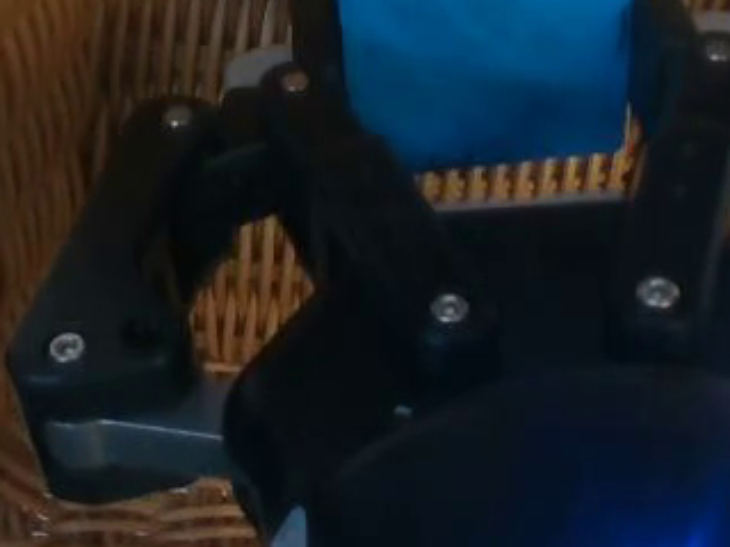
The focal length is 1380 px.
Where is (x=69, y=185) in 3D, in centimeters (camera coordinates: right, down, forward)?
(-6.7, -2.0, 31.2)

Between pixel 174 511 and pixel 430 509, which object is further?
pixel 174 511

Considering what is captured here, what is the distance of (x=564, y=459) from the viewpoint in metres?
0.117

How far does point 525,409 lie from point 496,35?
9.5 cm

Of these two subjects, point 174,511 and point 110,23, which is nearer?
point 110,23

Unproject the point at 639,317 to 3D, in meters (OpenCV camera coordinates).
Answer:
(0.026, 0.004, 0.133)

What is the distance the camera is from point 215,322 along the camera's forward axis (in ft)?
1.119

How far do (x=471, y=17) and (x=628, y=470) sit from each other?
4.08 inches

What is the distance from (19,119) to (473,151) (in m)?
0.105

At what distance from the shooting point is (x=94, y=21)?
11.58 inches

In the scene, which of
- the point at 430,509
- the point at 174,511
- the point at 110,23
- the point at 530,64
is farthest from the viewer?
the point at 174,511

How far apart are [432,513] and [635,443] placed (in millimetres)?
18

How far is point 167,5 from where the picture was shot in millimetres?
295

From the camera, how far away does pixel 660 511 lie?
111 mm

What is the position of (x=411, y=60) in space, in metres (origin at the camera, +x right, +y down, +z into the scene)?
(0.007, -0.032, 0.207)

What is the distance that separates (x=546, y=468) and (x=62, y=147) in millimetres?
206

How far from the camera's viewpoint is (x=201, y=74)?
0.305 m

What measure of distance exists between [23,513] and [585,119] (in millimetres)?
173

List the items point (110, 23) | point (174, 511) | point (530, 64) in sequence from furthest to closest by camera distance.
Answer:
point (174, 511), point (110, 23), point (530, 64)

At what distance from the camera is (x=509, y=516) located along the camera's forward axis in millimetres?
114

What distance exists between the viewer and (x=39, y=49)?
10.78 inches

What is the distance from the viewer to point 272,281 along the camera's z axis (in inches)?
13.17
